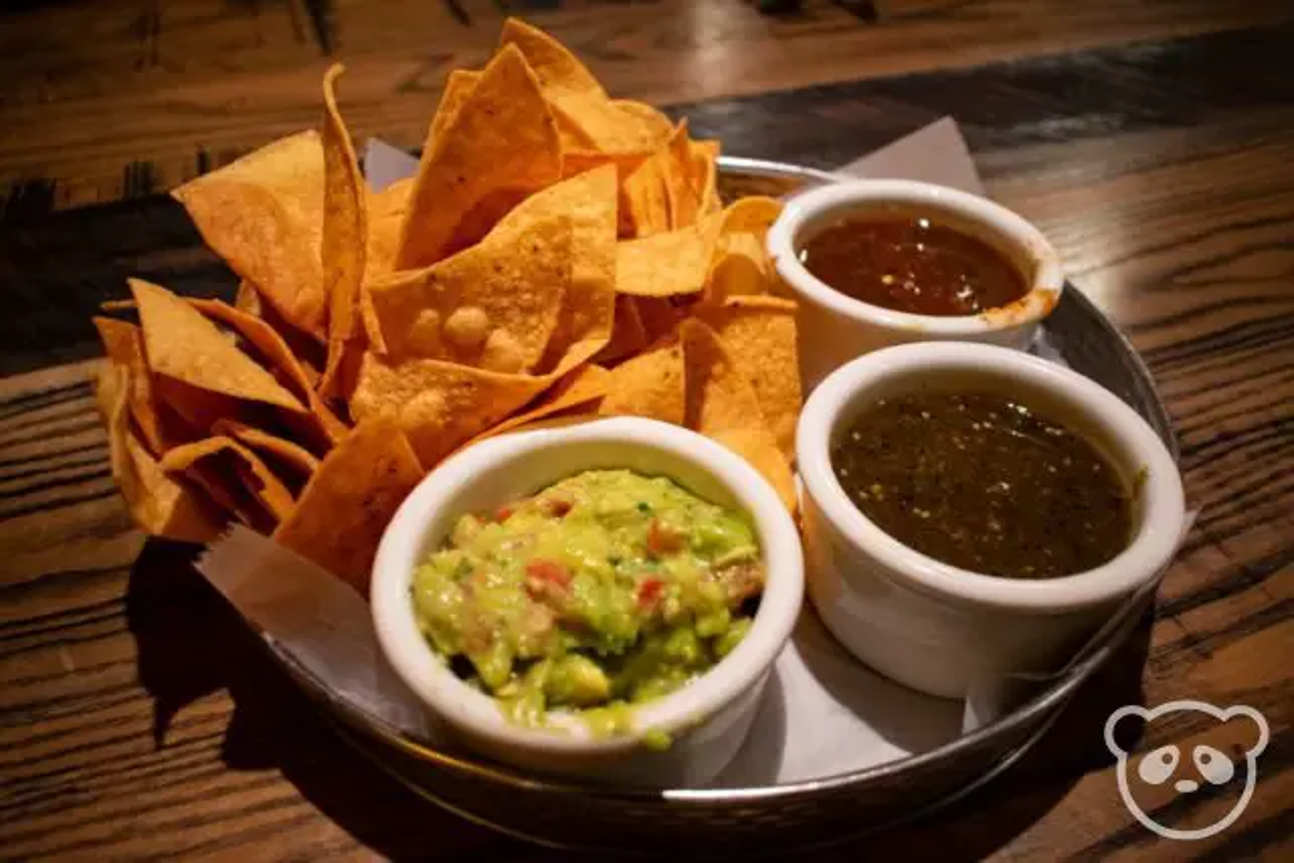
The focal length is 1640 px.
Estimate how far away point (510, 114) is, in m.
0.418
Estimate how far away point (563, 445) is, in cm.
38.9
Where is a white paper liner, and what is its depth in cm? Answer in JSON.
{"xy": [805, 676], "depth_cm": 39.4}
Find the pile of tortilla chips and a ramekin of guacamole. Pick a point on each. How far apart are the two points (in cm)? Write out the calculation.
Pile of tortilla chips: pixel (447, 312), depth: about 40.7 cm
Ramekin of guacamole: pixel (589, 595), depth: about 34.3 cm
Offset across the image: about 7.4 cm
Depth offset = 40.7 - 34.3 = 6.4 cm
Straight-line distance = sqrt(offset across the image^2 + depth offset^2) = sqrt(7.4^2 + 6.4^2) = 9.8 cm
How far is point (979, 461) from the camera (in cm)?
39.9
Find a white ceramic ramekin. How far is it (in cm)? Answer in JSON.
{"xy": [676, 714], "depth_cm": 33.5}
